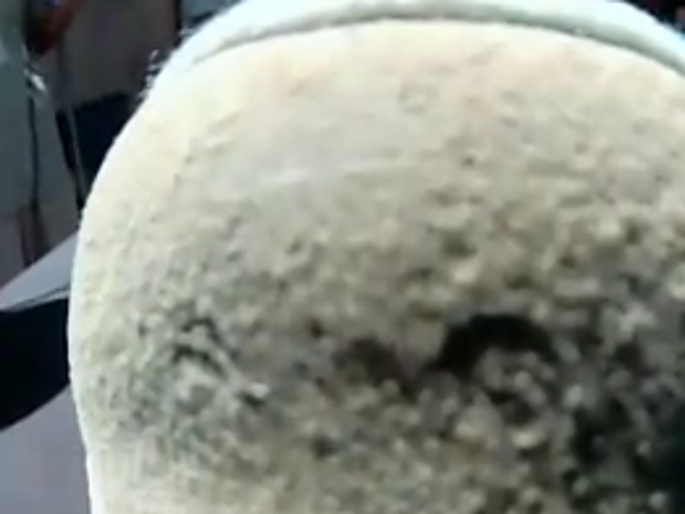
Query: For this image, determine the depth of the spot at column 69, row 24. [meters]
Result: 2.747 m.
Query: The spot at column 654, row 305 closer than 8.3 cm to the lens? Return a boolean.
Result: True
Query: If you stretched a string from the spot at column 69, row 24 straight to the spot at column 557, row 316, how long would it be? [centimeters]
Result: 346.8 cm.
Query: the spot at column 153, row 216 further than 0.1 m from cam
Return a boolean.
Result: False
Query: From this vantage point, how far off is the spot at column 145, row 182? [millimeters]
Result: 49 mm.
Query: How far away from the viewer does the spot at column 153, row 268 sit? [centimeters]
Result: 4.7 cm.
